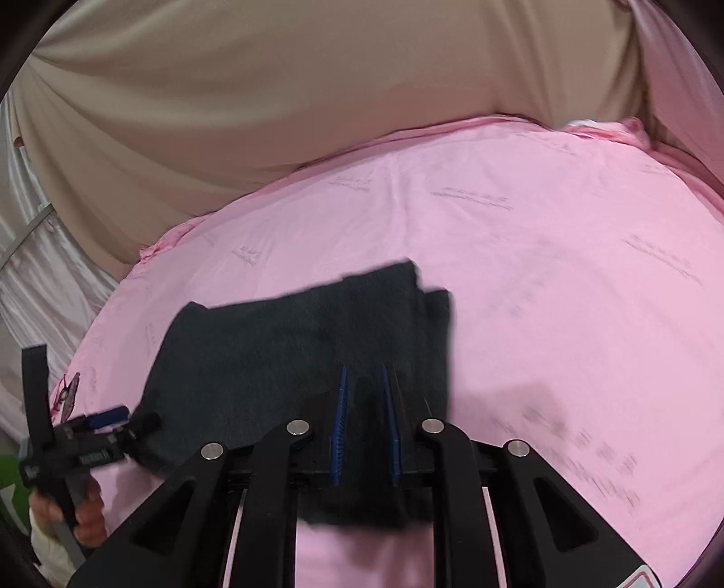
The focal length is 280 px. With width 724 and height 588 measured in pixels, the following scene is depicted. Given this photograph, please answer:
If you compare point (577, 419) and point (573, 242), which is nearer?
point (577, 419)

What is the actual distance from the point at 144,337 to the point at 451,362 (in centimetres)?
50.9

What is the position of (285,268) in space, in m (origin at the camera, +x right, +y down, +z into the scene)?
(-0.103, -0.047, 0.349)

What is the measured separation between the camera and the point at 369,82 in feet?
1.06

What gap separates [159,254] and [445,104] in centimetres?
83.2

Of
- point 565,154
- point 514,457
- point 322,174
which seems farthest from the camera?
point 322,174

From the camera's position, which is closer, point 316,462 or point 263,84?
point 316,462

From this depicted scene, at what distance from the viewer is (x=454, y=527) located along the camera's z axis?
4.3 cm

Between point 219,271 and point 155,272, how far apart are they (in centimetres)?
35.6

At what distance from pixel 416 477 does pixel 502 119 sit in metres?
0.56

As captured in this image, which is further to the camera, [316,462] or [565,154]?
[565,154]

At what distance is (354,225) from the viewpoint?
0.35m

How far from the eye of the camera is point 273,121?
14.48 inches

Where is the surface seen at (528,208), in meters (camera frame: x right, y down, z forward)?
(0.178, -0.106, 0.258)

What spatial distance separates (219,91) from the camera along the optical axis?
0.970 feet

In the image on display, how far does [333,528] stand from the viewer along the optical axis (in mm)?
131

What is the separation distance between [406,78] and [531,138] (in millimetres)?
222

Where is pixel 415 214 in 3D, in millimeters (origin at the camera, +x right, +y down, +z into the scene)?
(59, -108, 321)

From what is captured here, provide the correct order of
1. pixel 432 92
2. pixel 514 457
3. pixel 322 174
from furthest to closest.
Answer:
1. pixel 322 174
2. pixel 432 92
3. pixel 514 457

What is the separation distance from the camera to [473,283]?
221 mm

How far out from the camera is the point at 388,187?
0.38 m

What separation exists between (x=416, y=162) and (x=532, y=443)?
0.41m

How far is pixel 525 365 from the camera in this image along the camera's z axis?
0.522ft
